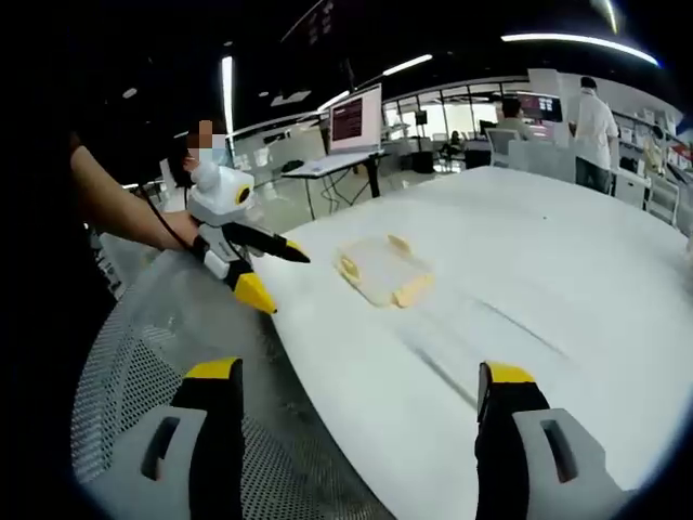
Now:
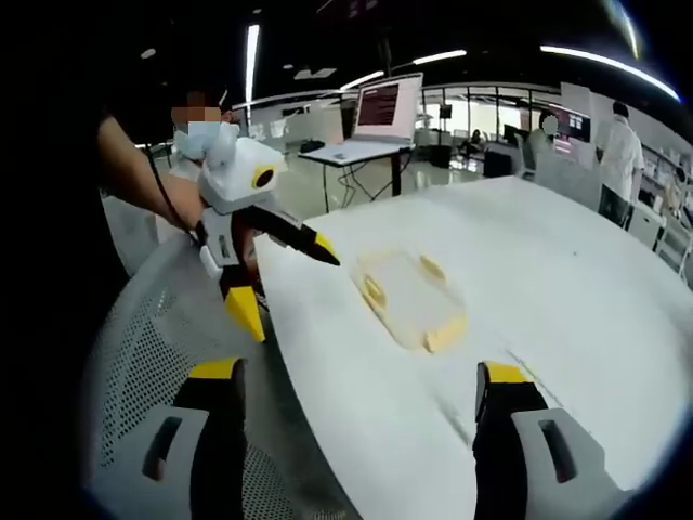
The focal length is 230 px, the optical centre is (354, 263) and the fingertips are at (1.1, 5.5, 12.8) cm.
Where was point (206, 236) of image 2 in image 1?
[207, 245]
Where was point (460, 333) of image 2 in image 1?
[427, 290]
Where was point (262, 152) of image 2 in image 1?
[243, 176]
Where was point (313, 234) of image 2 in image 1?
[284, 240]
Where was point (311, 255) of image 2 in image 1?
[285, 257]
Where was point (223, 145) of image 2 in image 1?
[209, 172]
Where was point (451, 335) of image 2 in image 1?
[418, 292]
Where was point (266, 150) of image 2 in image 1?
[247, 175]
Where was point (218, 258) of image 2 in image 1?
[223, 257]
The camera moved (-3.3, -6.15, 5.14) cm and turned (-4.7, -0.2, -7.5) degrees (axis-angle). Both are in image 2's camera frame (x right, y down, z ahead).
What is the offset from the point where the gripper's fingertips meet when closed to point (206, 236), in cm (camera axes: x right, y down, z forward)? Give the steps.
In image 1: (207, 245)
Lens distortion: too large to triangulate
Estimated depth ≈ 18.1 cm
Right of the camera ≈ -13.8 cm
Down from the camera ≈ -2.5 cm
Offset = (right, down, depth) - fingertips = (-13.8, -2.5, 18.1) - (1.1, 5.5, 12.8) = (-14.9, -8.0, 5.3) cm
Between the fingers? no
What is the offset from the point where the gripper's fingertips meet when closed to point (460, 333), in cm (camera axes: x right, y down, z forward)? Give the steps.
In image 1: (427, 290)
Lens distortion: too large to triangulate
Estimated depth ≈ 25.3 cm
Right of the camera ≈ 13.1 cm
Down from the camera ≈ 8.6 cm
Offset = (right, down, depth) - fingertips = (13.1, 8.6, 25.3) - (1.1, 5.5, 12.8) = (12.0, 3.1, 12.5) cm
Between the fingers? no
